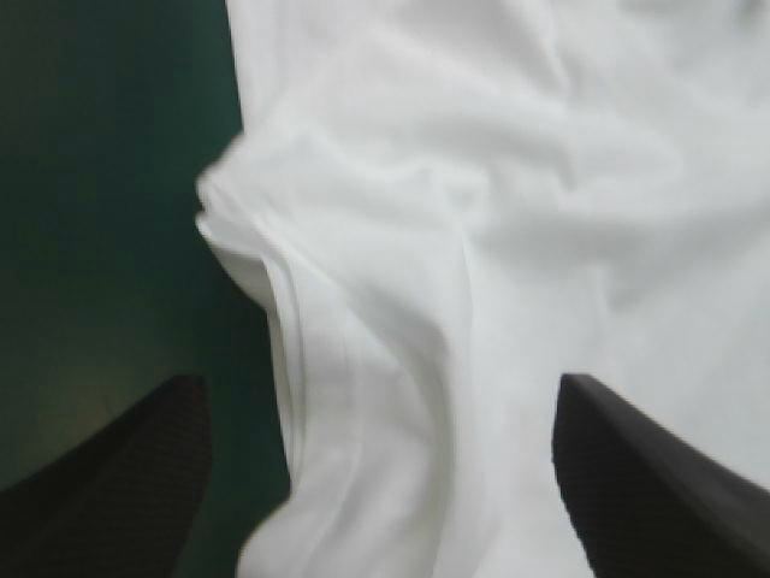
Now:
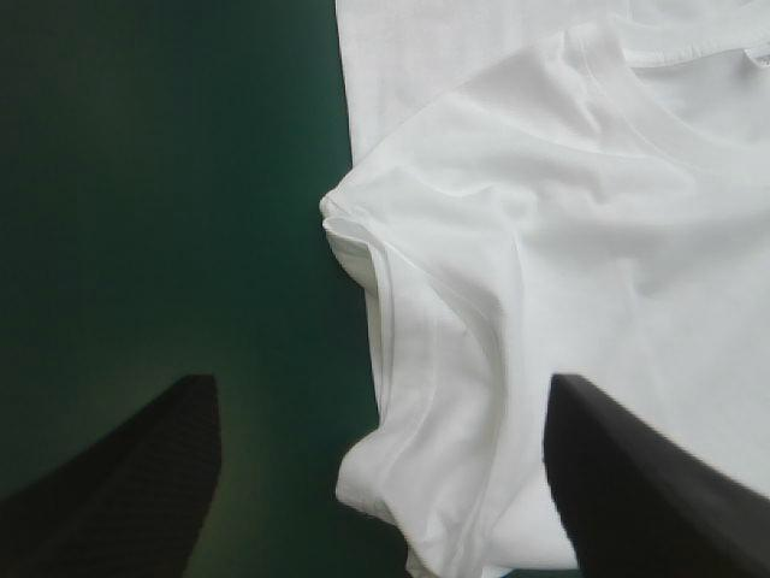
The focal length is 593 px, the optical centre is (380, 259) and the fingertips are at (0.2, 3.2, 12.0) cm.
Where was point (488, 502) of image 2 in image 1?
out of view
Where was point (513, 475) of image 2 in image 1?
[464, 555]
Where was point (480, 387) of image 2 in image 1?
[418, 444]
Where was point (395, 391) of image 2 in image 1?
[309, 450]
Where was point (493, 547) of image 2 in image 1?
out of view
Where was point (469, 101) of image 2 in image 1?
[402, 40]
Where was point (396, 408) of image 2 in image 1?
[311, 473]
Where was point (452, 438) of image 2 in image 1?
[384, 519]
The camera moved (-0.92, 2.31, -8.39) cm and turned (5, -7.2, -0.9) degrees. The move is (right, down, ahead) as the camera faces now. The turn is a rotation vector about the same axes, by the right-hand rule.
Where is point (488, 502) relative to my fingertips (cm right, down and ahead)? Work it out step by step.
Same point in image 1: out of view, so can't triangulate
Depth by eye ≈ 26.6 cm
Right of the camera = (x - centre x) · depth / focal length = (488 - 380) · 26.6 / 593 = 4.8 cm
Down from the camera = (y - centre y) · depth / focal length = (502 - 259) · 26.6 / 593 = 10.9 cm
Offset = (right, down, depth) - fingertips = (4.8, 10.9, 26.6) - (0.2, 3.2, 12.0) = (4.6, 7.7, 14.6) cm
Between the fingers? no
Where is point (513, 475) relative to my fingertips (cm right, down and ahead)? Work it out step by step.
Same point in image 1: (464, 555)
Lens distortion: small
Without the rotation = (464, 555) rotated by (-5, 7.2, 0.9) degrees = (543, 634)
Shift in y = 634 - 475 = 159 px
Pixels from centre = 634 - 259 = 375 px
Depth = (focal length · move down - pixels from centre · move ahead) / shift = (593 · 2.31 - 375 · (-8.39)) / 159 = (1369.83 - (-3146.25)) / 159 = 4516.08 / 159 = 28.4 cm
Right of the camera ≈ 6.3 cm
Down from the camera ≈ 10.2 cm
Offset = (right, down, depth) - fingertips = (6.3, 10.2, 28.4) - (0.2, 3.2, 12.0) = (6.1, 7.0, 16.4) cm
Between the fingers? no
